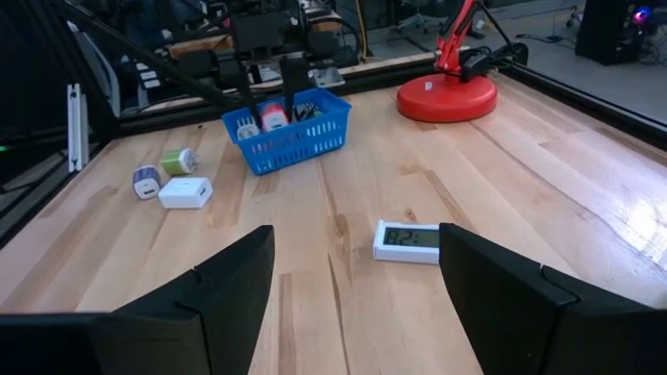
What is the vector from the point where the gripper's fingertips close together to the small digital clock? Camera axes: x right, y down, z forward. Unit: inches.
(2.0, 1.2, 6.6)
